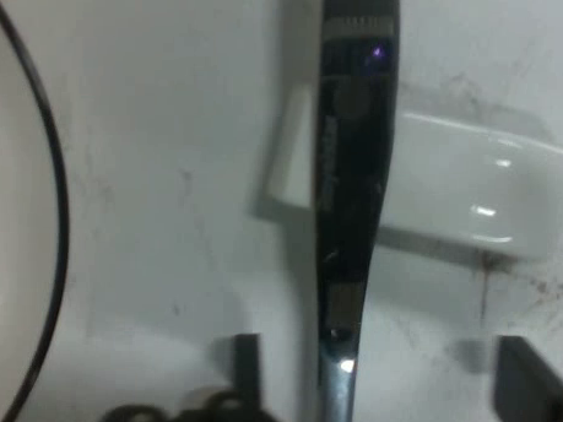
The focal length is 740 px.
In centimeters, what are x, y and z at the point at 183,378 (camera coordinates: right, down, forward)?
(-2.8, 4.8, 20.8)

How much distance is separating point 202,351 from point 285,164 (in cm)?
5.8

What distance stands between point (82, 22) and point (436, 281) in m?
0.12

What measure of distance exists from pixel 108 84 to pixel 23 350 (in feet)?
0.24

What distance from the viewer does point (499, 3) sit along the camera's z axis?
20.7 cm

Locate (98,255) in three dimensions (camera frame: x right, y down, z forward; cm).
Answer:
(-5.0, 1.2, 20.2)

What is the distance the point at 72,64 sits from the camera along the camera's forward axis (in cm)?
19.6

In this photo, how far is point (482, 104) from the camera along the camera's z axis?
0.687 feet

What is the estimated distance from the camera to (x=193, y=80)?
20.0cm

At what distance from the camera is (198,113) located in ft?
0.66

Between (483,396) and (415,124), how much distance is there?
0.280 feet

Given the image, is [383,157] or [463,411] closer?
[383,157]

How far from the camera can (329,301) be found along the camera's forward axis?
0.642 ft

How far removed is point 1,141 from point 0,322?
0.157 feet

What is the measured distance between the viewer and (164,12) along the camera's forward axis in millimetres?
198

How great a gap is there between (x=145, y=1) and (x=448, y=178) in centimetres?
9.2

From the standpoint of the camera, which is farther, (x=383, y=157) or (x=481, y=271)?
(x=481, y=271)

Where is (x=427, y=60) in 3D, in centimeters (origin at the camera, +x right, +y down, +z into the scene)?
(4.0, -4.1, 20.7)

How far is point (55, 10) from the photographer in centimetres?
19.4

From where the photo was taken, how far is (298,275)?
209mm
